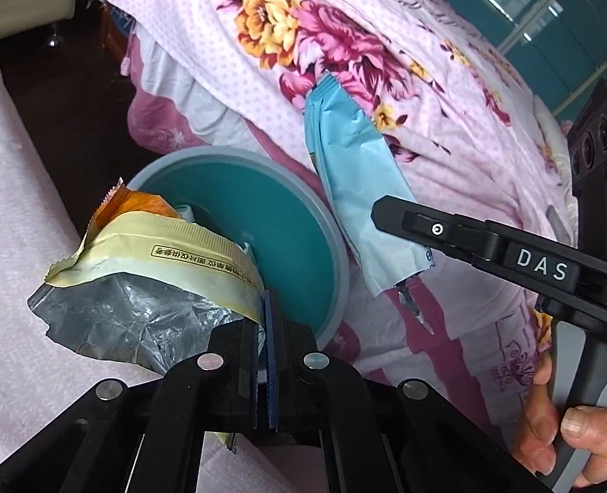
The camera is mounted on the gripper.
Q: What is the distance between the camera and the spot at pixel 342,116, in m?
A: 0.15 meters
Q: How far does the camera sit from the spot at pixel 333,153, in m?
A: 0.16 meters
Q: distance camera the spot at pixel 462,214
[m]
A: 0.31 meters
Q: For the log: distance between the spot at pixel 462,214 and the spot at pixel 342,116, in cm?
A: 22 centimeters
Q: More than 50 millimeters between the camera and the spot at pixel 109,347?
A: Yes
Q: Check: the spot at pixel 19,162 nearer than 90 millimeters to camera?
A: No
